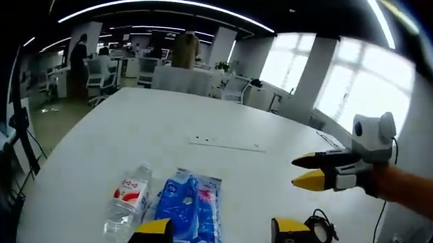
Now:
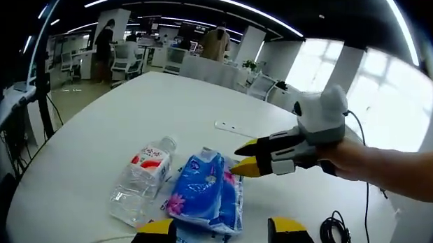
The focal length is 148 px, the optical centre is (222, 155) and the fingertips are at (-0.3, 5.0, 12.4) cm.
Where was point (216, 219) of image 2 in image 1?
[196, 238]
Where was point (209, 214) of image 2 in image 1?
[189, 235]
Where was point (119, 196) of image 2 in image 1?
[109, 229]
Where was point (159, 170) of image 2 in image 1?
[139, 200]
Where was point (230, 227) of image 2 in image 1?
out of view
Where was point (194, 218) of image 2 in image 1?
[176, 240]
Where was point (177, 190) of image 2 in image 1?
[158, 215]
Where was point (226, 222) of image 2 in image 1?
[207, 239]
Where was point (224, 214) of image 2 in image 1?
[204, 231]
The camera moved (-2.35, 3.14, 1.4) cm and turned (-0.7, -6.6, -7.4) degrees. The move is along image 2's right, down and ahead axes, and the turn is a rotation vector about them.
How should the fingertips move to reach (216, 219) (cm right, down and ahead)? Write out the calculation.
Match in image 1: (196, 238)
Lens distortion: too large to triangulate
Estimated depth ≈ 17.6 cm
Right of the camera ≈ -0.8 cm
Down from the camera ≈ 8.2 cm
From the fingertips = (right, down, depth) - fingertips = (-0.8, 8.2, 17.6) - (-0.3, 5.0, 12.4) = (-0.5, 3.2, 5.2) cm
Is that point where the fingertips would close? no
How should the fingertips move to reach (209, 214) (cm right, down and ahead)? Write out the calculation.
Match in image 1: (189, 235)
Lens distortion: too large to triangulate
Estimated depth ≈ 17.7 cm
Right of the camera ≈ -1.6 cm
Down from the camera ≈ 7.5 cm
From the fingertips = (right, down, depth) - fingertips = (-1.6, 7.5, 17.7) - (-0.3, 5.0, 12.4) = (-1.3, 2.5, 5.3) cm
Is that point where the fingertips would close? no
